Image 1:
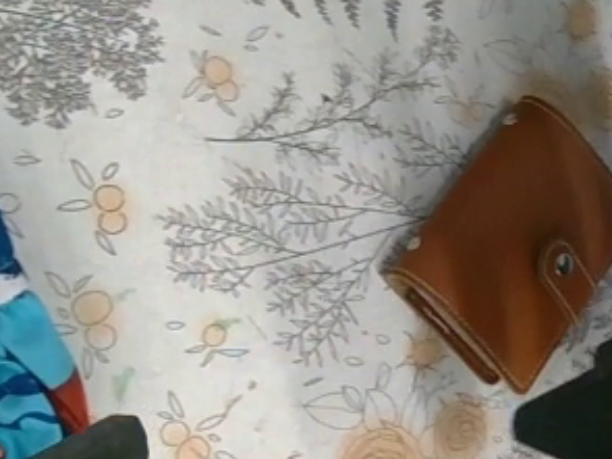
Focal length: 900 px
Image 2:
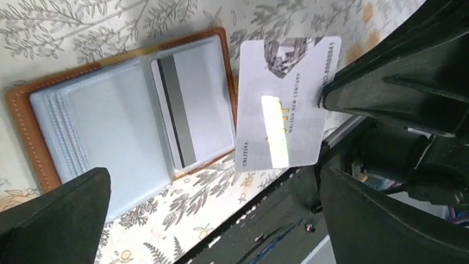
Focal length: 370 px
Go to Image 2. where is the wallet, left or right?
left
